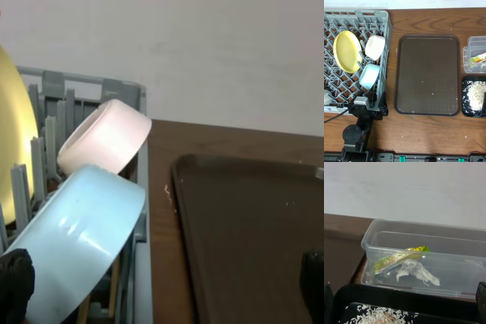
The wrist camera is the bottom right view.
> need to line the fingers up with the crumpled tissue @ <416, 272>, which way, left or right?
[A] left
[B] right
[B] right
